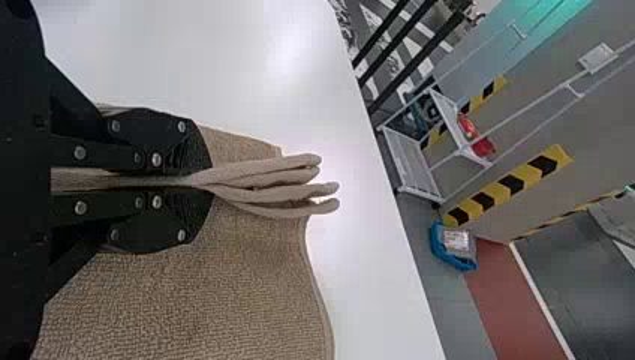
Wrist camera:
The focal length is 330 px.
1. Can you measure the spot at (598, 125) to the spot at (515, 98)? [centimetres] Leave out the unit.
47
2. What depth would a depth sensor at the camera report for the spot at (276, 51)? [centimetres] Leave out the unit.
51
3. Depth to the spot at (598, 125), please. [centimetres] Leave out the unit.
160
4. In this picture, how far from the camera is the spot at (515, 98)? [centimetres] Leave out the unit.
197
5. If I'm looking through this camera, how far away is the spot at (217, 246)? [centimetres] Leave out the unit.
24
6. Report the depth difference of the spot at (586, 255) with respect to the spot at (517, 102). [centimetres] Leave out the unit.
174
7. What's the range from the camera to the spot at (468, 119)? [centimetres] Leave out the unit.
202
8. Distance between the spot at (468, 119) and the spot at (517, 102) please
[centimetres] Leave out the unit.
29
